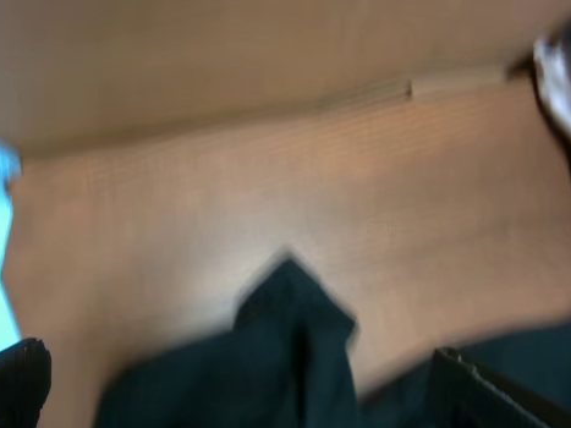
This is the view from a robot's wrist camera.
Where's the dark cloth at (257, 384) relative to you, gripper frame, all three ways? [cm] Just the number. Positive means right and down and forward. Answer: 1.4, 18.8, 15.9
